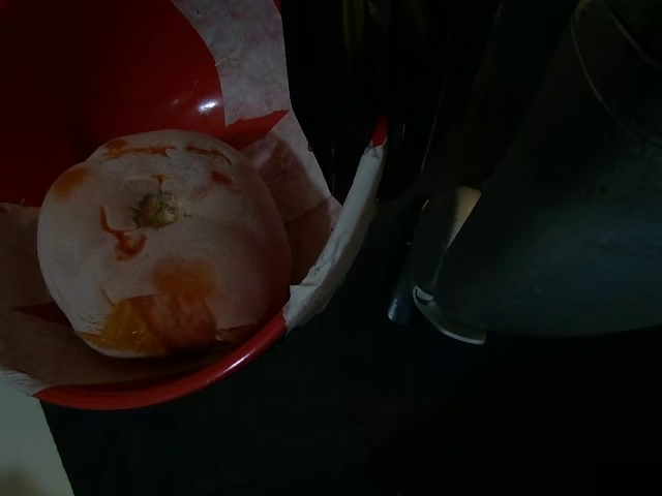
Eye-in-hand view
1. How far off is point (246, 296) from whoever took this picture, in cm?
11.7 centimetres
2. What distance is point (290, 149) from the camera at, in cm?
13.7 centimetres
3. What's the length of the vector from point (291, 193) to point (290, 149), in cm?
1.5 centimetres
